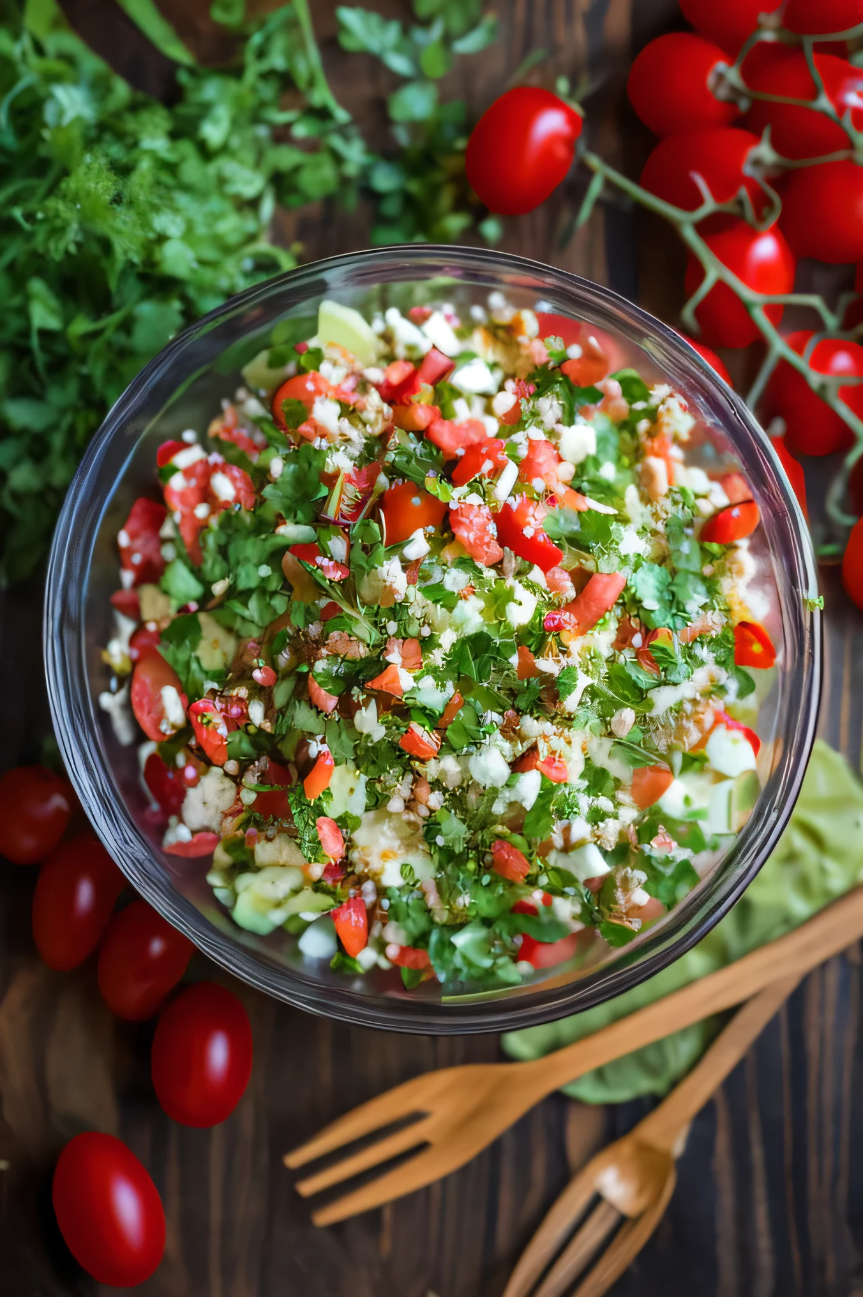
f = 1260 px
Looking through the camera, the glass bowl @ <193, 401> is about 401 mm away.
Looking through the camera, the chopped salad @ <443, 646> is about 323 mm away.
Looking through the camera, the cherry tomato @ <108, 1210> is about 383 mm away.
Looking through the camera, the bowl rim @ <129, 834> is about 383 mm away.
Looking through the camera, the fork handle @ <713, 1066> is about 409 mm away.
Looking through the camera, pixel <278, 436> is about 370 mm away.
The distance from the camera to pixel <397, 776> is 330 mm.
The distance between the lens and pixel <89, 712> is 394 mm.
